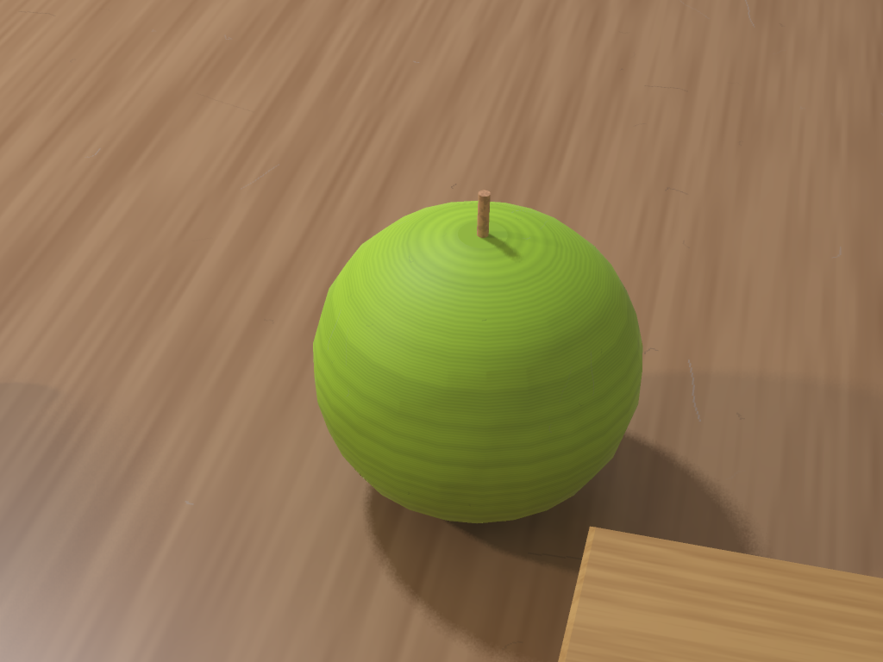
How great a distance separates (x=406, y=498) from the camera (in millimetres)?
330

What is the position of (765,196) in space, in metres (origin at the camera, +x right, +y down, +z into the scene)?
(0.098, -0.041, 0.469)

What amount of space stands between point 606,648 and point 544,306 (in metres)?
0.075

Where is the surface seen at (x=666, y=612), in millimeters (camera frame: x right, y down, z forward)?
(41, 51, 280)

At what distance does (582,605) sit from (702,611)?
2.2 cm

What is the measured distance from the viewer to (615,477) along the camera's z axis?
1.202 feet

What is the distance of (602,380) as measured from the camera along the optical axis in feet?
1.049

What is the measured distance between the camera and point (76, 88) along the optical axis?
515 mm

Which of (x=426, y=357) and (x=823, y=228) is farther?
(x=823, y=228)

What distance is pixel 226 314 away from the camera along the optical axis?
41.6 cm

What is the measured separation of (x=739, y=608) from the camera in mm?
281

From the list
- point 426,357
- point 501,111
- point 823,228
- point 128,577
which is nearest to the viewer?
point 426,357

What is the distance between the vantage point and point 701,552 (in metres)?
0.292

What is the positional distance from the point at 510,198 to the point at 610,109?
6.6cm

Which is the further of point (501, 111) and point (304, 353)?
point (501, 111)

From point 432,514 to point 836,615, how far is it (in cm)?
9.2

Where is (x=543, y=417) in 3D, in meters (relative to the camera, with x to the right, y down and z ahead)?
(0.021, 0.018, 0.314)

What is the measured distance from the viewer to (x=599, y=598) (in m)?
0.282

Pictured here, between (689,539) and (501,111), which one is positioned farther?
(501,111)

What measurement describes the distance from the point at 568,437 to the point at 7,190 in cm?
22.2

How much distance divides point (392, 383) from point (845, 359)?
0.479 ft

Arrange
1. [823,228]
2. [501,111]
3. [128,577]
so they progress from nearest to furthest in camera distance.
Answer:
[128,577] → [823,228] → [501,111]

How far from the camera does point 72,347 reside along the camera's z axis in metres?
0.403
